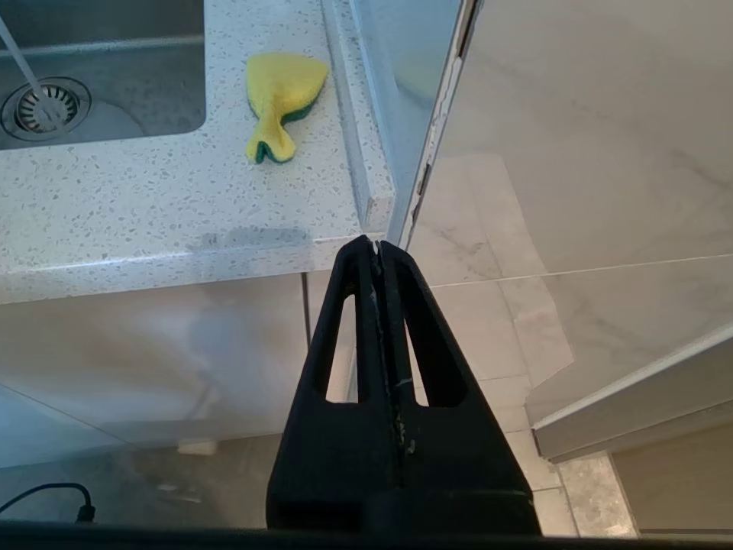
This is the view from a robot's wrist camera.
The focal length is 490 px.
If you stretched a string from the sponge seen at (278,97) straight to the spot at (39,166), how long would it be?

About 17.1 centimetres.

From the camera's point of view, is the spot at (124,222) more than 23 centimetres away? True or false?

True.

i need the depth for the spot at (64,240)

About 29.7 centimetres.

I'm trying to figure out if the spot at (509,172) or the spot at (304,198) is closer to the camera. Which?

The spot at (509,172).

From this vantage point, how far off is the sponge seen at (278,97)?

About 34.4 centimetres.

depth of the spot at (39,166)

About 31.8 centimetres.

